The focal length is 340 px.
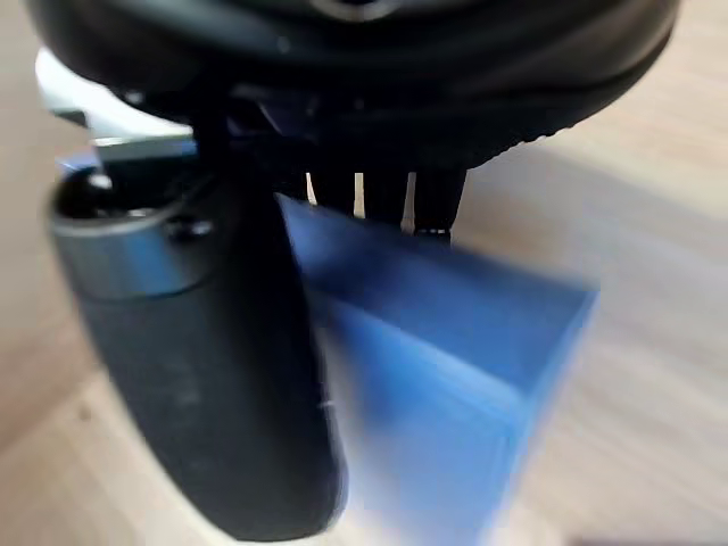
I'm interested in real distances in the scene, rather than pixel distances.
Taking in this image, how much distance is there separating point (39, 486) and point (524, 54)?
1.639 feet

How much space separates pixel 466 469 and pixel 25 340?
1.454 ft

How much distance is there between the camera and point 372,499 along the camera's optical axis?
0.131 m

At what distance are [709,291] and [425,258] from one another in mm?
87

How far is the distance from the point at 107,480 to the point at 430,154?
43.7cm

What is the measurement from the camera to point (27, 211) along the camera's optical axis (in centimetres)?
28.1

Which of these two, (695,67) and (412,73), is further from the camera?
(695,67)

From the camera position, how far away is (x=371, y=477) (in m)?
0.119

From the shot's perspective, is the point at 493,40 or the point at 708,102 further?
the point at 708,102

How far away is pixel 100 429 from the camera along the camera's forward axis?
0.357m

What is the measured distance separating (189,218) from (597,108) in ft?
0.231

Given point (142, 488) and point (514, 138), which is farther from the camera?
point (142, 488)

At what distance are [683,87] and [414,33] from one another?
84 millimetres

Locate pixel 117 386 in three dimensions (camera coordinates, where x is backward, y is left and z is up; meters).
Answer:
(-0.063, 0.046, -0.020)

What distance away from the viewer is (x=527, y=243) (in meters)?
0.130

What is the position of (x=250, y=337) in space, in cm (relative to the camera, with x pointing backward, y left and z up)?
(-6.2, 2.2, -1.1)

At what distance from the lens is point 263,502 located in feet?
0.254

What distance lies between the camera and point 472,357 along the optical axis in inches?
2.81

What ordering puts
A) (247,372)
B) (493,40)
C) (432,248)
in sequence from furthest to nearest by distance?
1. (432,248)
2. (247,372)
3. (493,40)

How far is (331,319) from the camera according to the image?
8.3cm

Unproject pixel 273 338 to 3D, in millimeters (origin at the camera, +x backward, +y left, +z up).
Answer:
(-65, 18, -12)

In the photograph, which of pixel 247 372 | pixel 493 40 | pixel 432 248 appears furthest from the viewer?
pixel 432 248

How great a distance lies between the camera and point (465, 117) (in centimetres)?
5.4
